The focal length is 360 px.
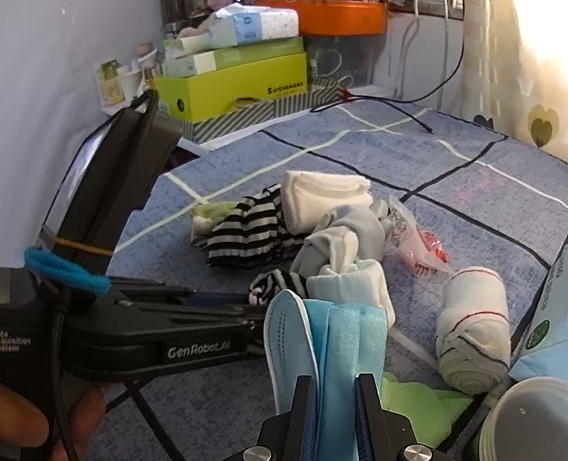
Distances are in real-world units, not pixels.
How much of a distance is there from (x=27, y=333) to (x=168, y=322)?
0.056 metres

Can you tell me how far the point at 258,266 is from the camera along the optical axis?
11.19 inches

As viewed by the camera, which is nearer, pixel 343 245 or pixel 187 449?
pixel 187 449

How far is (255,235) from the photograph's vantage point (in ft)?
0.855

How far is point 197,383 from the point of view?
205 millimetres

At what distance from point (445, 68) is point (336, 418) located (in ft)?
2.482

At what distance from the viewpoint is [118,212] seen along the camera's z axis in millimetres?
123

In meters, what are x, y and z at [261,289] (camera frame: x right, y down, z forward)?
(-0.015, 0.039, 0.231)

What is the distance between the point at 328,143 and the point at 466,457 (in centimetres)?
41.0

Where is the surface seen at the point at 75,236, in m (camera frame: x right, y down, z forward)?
(-0.074, -0.001, 0.111)

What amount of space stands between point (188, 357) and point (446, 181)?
13.88 inches

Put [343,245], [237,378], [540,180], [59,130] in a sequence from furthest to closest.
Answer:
[59,130] → [540,180] → [343,245] → [237,378]

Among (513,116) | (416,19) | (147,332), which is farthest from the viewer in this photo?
(416,19)

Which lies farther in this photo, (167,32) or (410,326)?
(167,32)

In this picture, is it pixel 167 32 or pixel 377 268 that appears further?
pixel 167 32

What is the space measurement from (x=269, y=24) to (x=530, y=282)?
0.572 meters

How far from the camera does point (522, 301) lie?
0.226 meters

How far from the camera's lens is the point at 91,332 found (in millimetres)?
104

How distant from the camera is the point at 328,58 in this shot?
70.9 centimetres

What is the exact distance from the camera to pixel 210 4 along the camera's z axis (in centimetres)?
89.0

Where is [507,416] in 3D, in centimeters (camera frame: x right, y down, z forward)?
(9.4, 7.6, 11.2)

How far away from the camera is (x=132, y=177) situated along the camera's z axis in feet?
0.411

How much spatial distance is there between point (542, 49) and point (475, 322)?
1.783 ft
